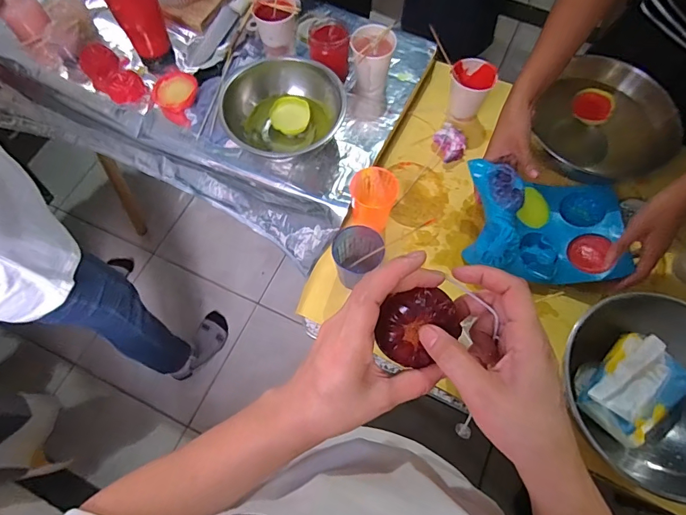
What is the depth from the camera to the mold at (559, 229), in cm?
64.8
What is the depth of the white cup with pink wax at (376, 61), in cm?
73.5
